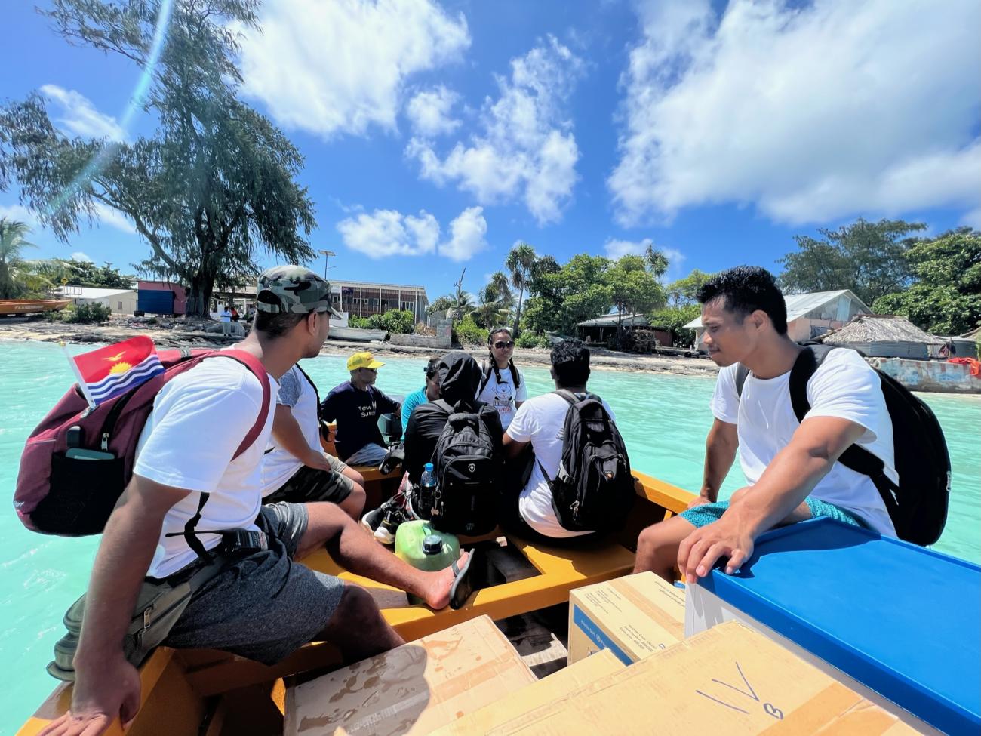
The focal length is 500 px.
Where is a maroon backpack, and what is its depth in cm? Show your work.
Location: (100, 450)
Endpoints: (16, 509), (244, 352)
Span in pixels = √((244 - 16)² + (509 - 352)²) = 277 px
True span ≈ 49.7 cm
Depth = focal length · true span / span in pixels = 500 · 49.7 / 277 = 89.7 cm
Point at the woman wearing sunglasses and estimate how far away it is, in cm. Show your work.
Location: (501, 377)
Endpoints: (499, 327), (505, 429)
Span in pixels = √((505 - 499)² + (429 - 327)²) = 102 px
True span ≈ 58.5 cm
Depth = focal length · true span / span in pixels = 500 · 58.5 / 102 = 286.8 cm
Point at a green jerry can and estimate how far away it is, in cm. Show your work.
Location: (425, 548)
Endpoints: (396, 531), (452, 562)
Span in pixels = √((452 - 396)² + (562 - 531)²) = 64 px
True span ≈ 20.6 cm
Depth = focal length · true span / span in pixels = 500 · 20.6 / 64 = 160.9 cm
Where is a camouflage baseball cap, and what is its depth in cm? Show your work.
Location: (293, 291)
Endpoints: (256, 285), (330, 297)
Span in pixels = √((330 - 256)² + (297 - 285)²) = 75 px
True span ≈ 17.4 cm
Depth = focal length · true span / span in pixels = 500 · 17.4 / 75 = 116.0 cm
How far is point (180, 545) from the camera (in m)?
0.980
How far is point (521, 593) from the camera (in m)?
1.389
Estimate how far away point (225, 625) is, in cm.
98.4
